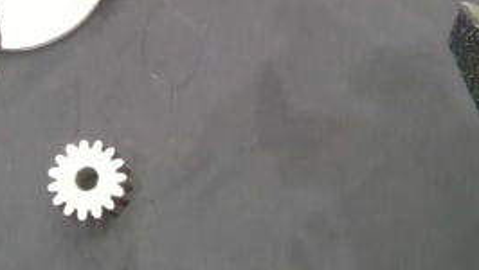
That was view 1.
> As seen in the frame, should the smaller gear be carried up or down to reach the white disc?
up
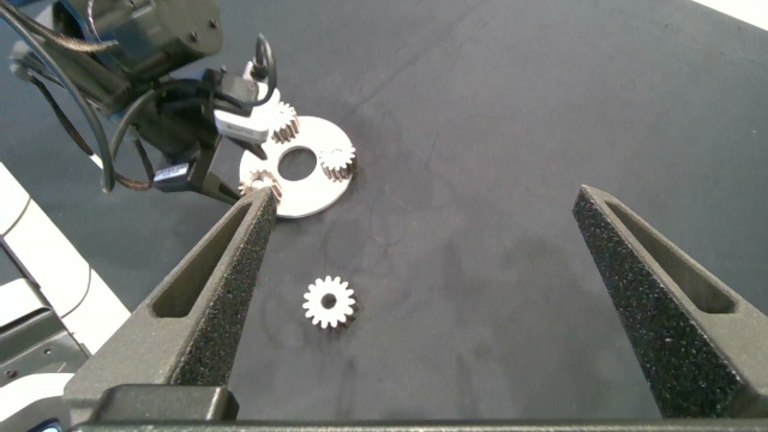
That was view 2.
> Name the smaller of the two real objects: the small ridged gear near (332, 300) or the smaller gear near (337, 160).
the smaller gear
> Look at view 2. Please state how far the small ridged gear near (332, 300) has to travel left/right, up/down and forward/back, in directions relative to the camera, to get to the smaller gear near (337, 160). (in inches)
right: 0.1 in, up: 5.9 in, forward: 1.3 in
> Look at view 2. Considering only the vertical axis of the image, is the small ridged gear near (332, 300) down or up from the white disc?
down
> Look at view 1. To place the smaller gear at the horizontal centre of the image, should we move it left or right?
right
